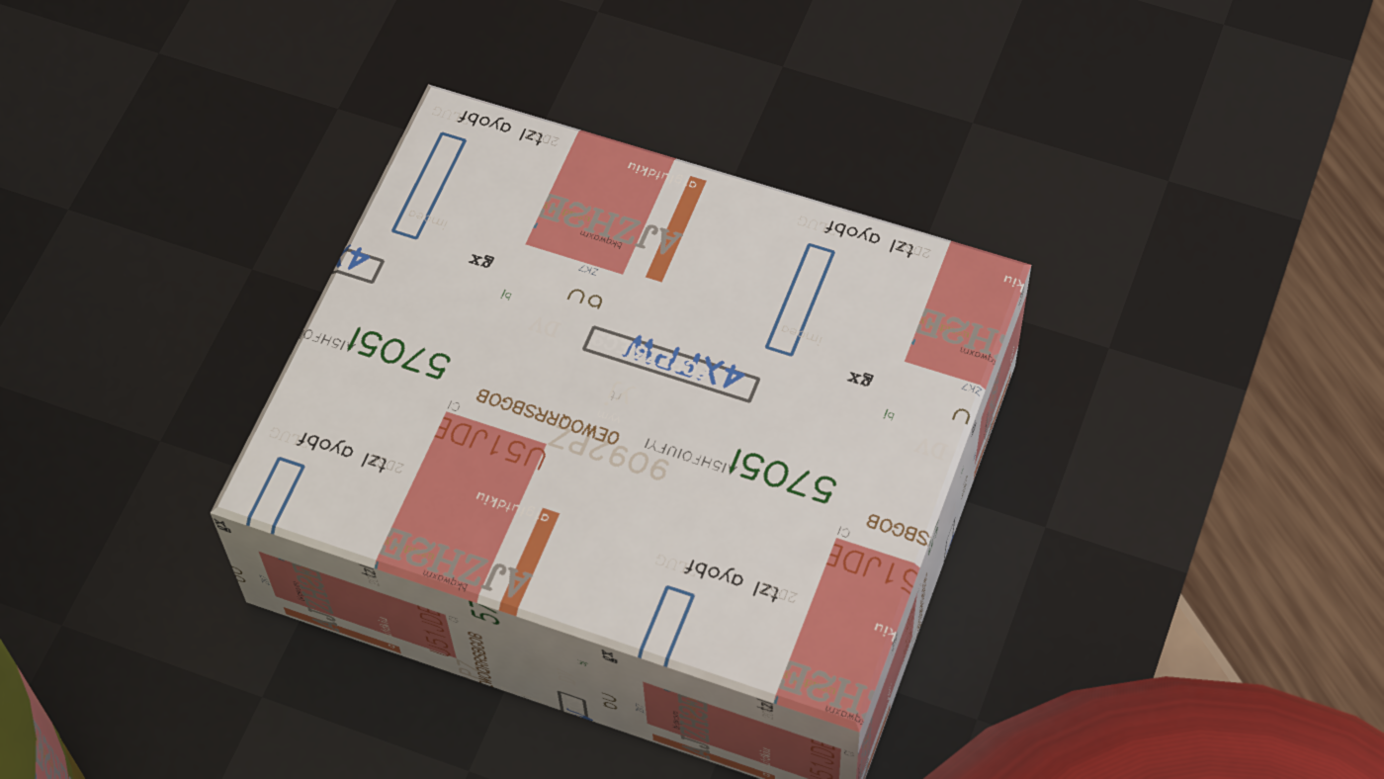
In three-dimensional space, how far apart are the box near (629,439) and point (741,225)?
3.4cm
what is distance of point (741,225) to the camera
35.1cm
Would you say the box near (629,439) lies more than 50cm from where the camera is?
no
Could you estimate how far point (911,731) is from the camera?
34.7cm
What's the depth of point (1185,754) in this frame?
26.9cm
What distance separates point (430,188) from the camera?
35.5cm
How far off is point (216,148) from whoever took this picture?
39.3cm
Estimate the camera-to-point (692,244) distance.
35.0cm
